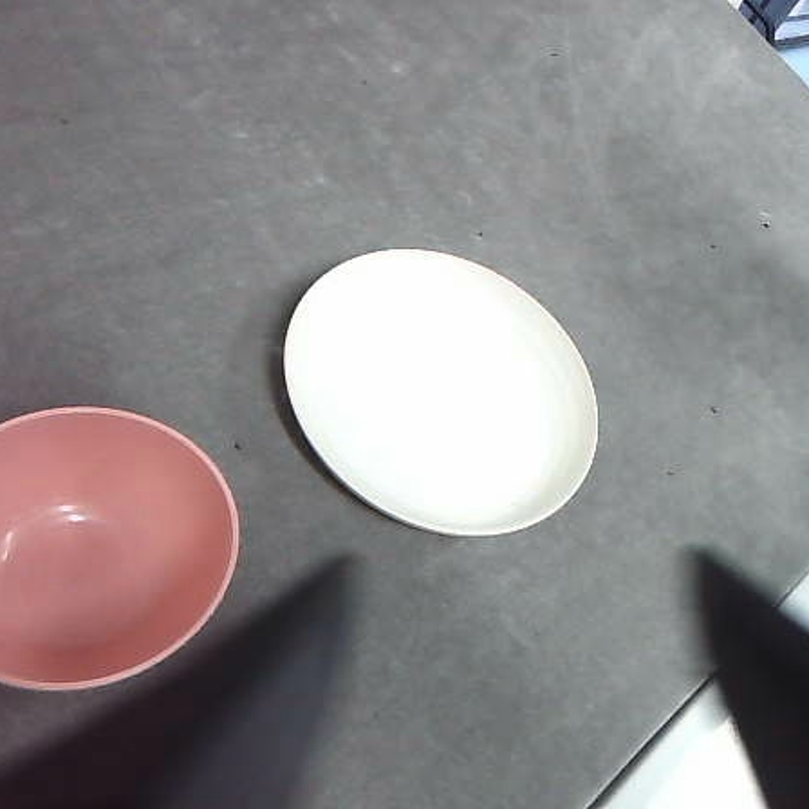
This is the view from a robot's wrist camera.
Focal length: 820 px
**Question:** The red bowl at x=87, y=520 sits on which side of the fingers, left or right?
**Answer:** left

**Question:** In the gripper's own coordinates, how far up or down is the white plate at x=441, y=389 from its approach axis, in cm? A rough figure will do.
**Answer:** 11 cm down

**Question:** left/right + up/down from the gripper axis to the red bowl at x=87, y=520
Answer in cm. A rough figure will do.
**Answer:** 20 cm left; 12 cm down

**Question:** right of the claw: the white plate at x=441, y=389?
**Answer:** no

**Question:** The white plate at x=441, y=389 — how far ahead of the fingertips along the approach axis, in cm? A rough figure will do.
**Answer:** ~37 cm

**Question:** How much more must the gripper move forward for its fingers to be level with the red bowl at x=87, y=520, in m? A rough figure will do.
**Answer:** ~0.23 m

